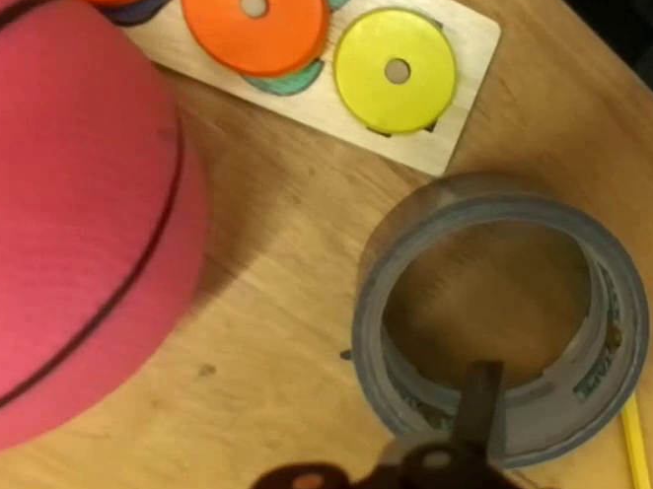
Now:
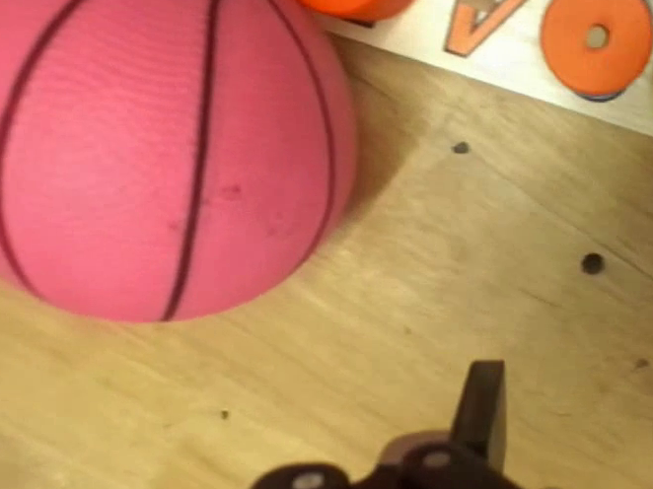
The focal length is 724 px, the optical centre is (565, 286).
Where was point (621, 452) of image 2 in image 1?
[182, 484]
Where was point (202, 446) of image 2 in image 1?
out of view
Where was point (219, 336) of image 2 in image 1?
out of view
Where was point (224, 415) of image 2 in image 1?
out of view
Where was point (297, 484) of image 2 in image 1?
on the gripper
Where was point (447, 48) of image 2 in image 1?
out of view
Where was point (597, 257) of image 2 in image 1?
hidden
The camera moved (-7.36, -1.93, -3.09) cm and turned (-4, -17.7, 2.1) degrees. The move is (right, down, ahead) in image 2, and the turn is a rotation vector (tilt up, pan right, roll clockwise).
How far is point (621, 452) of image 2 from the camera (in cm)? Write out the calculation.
Match in image 1: (182, 484)
Lens distortion: small
Without the rotation = (182, 484) rotated by (4, 17.7, -2.1) degrees = (444, 422)
Parallax in x = 444 - 621 = -177 px
Pixels from centre = 444 - 565 = -121 px
Depth = (focal length * move right - pixels from centre * move ahead) / parallax = (724 * (-7.36) - (-121) * (-3.09)) / (-177) = (-5328.64 - 373.89) / (-177) = -5702.53 / (-177) = 32.2 cm
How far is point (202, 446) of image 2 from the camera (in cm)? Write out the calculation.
Match in image 1: out of view, so can't triangulate
Depth ~ 33.0 cm
